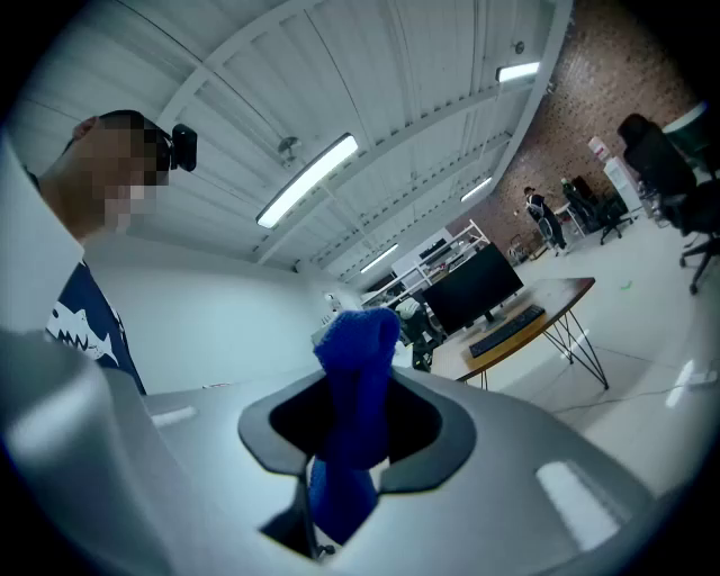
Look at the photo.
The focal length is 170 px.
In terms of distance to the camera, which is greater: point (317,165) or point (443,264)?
Point (443,264).

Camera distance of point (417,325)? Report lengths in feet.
About 7.9ft.

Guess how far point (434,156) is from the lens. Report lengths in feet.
About 8.2ft.

